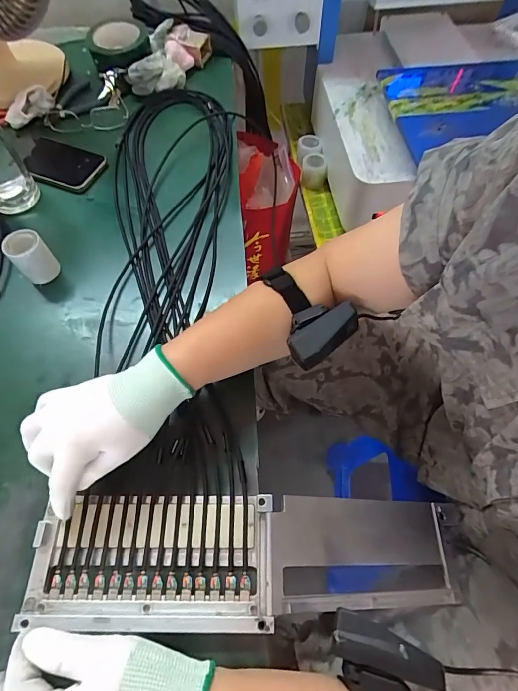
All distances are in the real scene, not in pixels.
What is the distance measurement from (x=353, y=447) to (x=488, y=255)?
31.44 inches

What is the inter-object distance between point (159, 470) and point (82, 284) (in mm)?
266

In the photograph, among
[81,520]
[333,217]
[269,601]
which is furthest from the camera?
[333,217]

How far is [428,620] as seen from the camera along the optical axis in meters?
0.344

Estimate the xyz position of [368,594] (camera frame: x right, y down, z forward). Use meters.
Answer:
(0.096, 0.218, 0.327)

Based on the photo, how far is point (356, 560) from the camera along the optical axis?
33.6cm

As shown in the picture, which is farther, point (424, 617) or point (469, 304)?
point (424, 617)

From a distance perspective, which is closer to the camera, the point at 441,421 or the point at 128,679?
the point at 128,679

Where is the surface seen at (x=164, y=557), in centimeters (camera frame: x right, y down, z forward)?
(-8.0, 18.1, 31.9)

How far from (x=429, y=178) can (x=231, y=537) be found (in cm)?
32.8

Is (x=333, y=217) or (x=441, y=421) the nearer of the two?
(x=441, y=421)

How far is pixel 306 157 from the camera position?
0.746m

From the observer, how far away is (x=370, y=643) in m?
0.252

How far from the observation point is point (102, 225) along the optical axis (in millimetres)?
524

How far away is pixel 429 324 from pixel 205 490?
0.793 feet

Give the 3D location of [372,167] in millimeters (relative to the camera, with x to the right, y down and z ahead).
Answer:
(187, -292, 611)

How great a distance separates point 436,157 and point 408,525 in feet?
1.088

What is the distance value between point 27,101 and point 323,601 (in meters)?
0.750

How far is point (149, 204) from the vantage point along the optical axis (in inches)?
20.15

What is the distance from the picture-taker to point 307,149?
0.751 m

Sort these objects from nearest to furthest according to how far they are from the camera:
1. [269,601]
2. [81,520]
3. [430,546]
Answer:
1. [269,601]
2. [81,520]
3. [430,546]

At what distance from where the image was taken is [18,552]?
0.326 m

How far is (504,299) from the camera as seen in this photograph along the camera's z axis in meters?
0.229
